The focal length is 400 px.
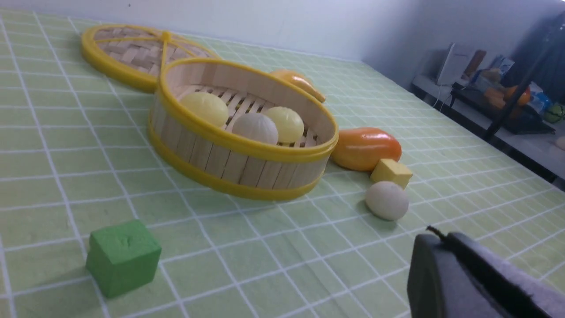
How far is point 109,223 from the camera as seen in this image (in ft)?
1.03

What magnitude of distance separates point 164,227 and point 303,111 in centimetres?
27.8

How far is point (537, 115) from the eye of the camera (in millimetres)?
1360

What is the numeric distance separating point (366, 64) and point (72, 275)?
1113mm

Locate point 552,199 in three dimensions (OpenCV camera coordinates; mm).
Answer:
(509, 68, 762)

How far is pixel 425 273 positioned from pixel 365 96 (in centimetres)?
83.6

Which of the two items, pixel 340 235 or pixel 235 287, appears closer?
pixel 235 287

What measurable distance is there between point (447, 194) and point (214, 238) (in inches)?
16.00

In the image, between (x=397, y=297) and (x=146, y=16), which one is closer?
(x=397, y=297)

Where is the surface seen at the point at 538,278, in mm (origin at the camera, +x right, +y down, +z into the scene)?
(310, 140, 489)

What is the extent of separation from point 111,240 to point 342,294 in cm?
19.0

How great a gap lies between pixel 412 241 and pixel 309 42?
0.70 meters

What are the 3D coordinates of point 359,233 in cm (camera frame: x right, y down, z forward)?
(8.0, 7.5, 42.8)

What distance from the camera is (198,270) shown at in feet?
1.01

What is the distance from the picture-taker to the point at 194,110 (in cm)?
41.3

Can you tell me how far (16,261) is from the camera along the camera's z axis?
259 millimetres

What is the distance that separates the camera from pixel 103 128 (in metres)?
0.42

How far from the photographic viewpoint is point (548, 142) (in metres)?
1.24

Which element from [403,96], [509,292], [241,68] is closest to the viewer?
[509,292]

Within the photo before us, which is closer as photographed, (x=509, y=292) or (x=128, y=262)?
(x=509, y=292)

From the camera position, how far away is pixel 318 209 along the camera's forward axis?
1.446ft

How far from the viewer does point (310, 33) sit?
101.1 centimetres

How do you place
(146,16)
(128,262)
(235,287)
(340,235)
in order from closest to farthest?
(128,262)
(235,287)
(340,235)
(146,16)
